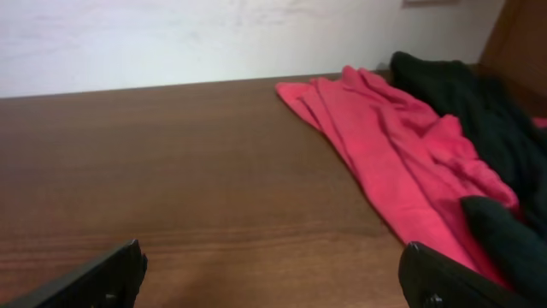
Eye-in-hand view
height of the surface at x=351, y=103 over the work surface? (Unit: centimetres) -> 2.1 cm.
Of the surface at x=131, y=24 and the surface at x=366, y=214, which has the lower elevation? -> The surface at x=366, y=214.
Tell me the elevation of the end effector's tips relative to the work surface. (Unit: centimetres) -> 16.6 cm.
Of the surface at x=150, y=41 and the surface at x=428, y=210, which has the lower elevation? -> The surface at x=428, y=210.
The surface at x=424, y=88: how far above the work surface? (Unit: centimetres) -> 4.1 cm.
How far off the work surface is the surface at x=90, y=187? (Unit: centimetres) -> 0.0 cm.
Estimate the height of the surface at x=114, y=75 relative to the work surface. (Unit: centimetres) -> 3.3 cm.
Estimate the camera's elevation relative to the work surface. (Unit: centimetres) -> 25.2 cm.
